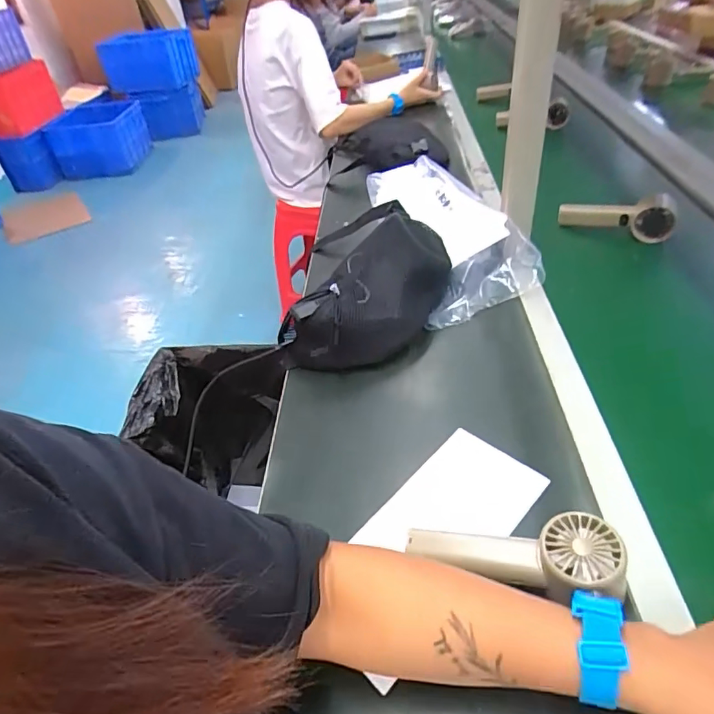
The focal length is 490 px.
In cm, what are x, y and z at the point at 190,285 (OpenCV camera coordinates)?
(-73.9, -31.9, 216.8)

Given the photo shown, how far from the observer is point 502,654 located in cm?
29.5

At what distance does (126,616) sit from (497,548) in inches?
11.05

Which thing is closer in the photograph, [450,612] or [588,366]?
[450,612]

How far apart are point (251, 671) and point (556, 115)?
1.175 metres

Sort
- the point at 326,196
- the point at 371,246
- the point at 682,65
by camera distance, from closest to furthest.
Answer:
the point at 371,246, the point at 326,196, the point at 682,65

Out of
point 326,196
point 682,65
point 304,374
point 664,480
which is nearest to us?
point 304,374

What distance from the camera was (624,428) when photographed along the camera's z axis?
0.781 m

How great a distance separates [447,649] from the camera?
0.983ft

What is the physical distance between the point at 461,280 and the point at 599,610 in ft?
1.463

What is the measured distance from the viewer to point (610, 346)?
0.770 metres

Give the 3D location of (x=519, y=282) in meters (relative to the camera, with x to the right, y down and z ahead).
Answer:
(0.216, -0.100, 0.652)

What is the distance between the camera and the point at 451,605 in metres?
0.306

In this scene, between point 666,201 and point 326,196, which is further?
point 326,196

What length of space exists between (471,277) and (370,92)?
1160mm

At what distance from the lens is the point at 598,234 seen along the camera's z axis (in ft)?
2.511

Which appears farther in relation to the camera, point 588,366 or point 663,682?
point 588,366

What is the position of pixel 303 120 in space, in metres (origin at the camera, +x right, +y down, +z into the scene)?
(-0.158, -0.696, 1.412)

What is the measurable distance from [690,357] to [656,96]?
970 millimetres

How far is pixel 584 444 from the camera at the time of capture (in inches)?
18.94

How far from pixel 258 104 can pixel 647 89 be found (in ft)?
3.480

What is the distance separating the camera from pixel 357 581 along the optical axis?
0.315 metres

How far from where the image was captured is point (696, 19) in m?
1.463
